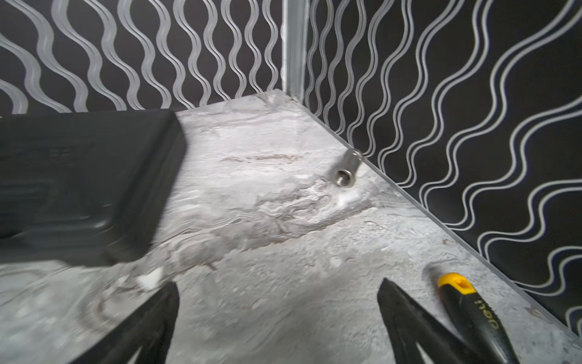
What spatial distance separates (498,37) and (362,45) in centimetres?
15.6

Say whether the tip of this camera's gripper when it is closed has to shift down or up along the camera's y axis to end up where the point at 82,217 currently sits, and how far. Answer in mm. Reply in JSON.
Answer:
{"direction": "up", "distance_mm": 21}

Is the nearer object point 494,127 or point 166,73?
point 494,127

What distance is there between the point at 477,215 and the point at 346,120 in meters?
0.218

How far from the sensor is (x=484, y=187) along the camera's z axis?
0.209 meters

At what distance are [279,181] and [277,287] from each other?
0.132 meters

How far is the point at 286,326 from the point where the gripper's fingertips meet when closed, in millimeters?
100

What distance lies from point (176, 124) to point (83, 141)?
0.102 meters

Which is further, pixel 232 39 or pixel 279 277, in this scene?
pixel 232 39

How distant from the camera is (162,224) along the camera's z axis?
23.8 cm

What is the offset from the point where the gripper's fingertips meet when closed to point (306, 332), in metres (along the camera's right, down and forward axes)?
(0.020, 0.068, 0.073)

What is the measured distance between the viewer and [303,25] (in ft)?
1.353

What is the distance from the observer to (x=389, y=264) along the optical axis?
0.678 feet

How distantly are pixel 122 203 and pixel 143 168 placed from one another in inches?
1.74

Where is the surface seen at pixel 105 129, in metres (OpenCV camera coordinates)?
(-0.215, -0.055, 0.249)

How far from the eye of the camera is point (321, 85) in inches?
15.91

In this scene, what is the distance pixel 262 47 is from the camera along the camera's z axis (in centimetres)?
45.9

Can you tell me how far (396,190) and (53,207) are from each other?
384 mm

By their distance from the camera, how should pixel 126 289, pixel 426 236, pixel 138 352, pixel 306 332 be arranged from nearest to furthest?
1. pixel 138 352
2. pixel 306 332
3. pixel 126 289
4. pixel 426 236

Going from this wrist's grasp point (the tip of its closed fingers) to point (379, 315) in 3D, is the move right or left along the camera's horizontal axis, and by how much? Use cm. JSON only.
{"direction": "right", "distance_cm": 8.5}

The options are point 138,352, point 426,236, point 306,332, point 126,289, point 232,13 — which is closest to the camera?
point 138,352

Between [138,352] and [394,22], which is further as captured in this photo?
[394,22]

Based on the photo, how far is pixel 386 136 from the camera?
11.63 inches

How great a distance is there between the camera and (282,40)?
1.536 feet

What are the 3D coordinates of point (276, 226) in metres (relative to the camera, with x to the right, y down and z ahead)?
(-0.007, 0.052, 0.237)

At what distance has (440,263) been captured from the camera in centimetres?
21.0

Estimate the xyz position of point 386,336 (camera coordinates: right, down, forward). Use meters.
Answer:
(0.086, 0.121, 0.167)
